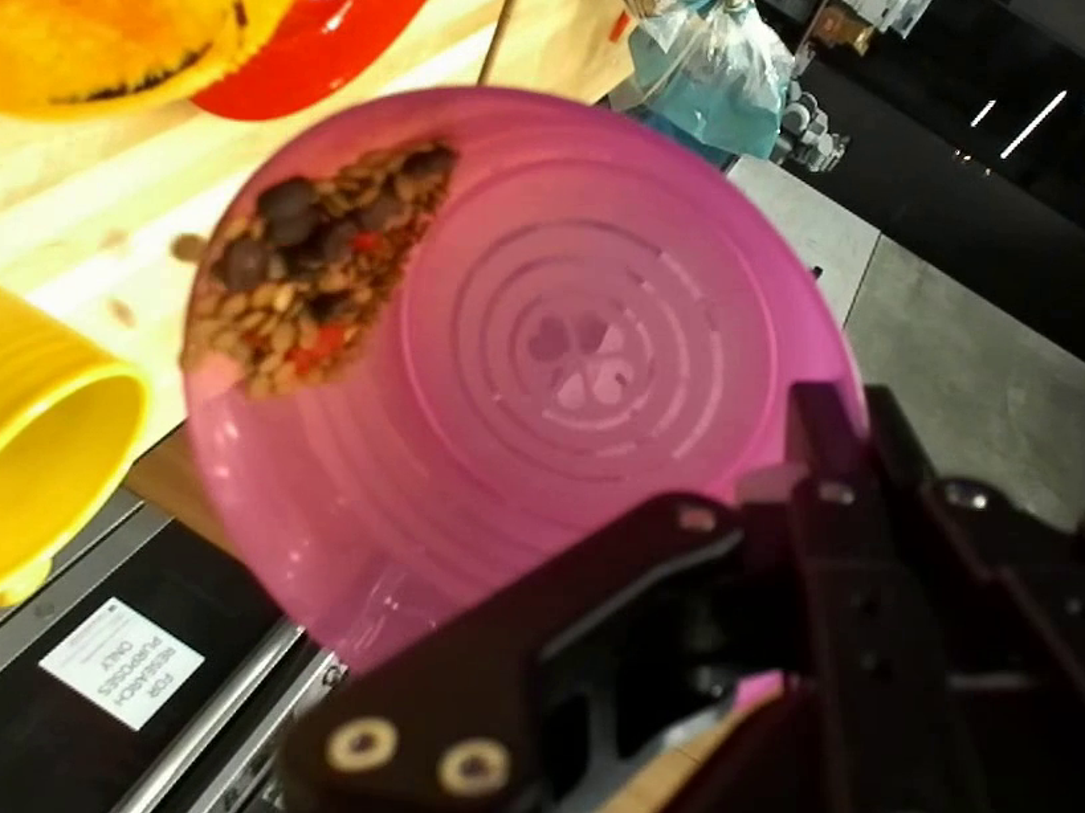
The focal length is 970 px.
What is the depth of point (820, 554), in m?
0.108
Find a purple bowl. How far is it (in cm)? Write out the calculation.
Location: (600, 330)
Edges: (199, 460), (754, 208)
Apparent span = √((754 − 199)² + (460 − 208)²) = 610 px
Physical span ≈ 11.5 cm
Distance from the camera = focal length × physical span ÷ apparent span = 970 × 11.5 ÷ 610 = 18.3 cm
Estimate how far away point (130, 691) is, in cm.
174.0
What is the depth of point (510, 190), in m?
0.186
